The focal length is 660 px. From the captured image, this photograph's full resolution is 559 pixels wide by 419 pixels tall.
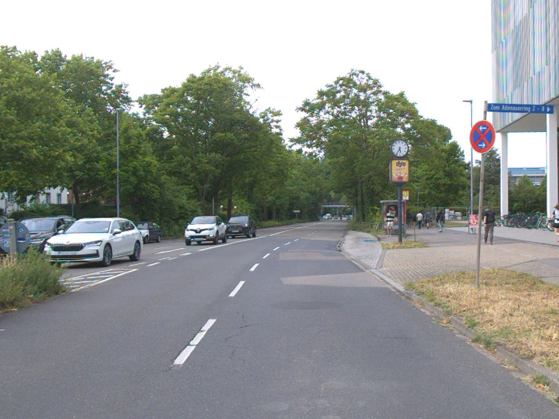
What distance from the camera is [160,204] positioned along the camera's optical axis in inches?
2022

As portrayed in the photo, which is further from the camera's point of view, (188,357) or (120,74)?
(120,74)

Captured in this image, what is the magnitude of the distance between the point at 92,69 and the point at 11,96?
14565 mm

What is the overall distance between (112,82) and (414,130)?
29.3 metres

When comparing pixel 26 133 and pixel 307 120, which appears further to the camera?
pixel 307 120

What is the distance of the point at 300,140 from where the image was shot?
70366mm

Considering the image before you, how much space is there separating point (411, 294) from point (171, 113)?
5170 cm

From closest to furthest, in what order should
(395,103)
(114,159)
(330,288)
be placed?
(330,288)
(114,159)
(395,103)

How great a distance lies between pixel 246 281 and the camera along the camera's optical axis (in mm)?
16827

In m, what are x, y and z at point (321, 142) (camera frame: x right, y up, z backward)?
(4.89, 7.39, -76.99)

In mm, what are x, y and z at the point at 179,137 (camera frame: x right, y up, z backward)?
(-9495, 6493, -63904)

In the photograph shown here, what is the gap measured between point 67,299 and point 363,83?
58.9 m

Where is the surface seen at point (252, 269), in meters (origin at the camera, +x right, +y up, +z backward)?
(-0.82, -1.77, -20.47)

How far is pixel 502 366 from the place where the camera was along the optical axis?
22.8ft

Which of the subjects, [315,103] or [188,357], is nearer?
[188,357]

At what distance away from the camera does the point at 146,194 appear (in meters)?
47.3

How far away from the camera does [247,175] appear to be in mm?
74913

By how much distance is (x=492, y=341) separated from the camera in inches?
303

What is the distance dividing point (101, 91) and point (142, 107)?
13.0 meters

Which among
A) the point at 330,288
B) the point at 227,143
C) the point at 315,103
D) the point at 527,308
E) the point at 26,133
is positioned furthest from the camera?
the point at 315,103

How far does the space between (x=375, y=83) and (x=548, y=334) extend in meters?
64.9

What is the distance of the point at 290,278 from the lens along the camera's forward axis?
17737mm

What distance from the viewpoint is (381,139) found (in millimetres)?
65478
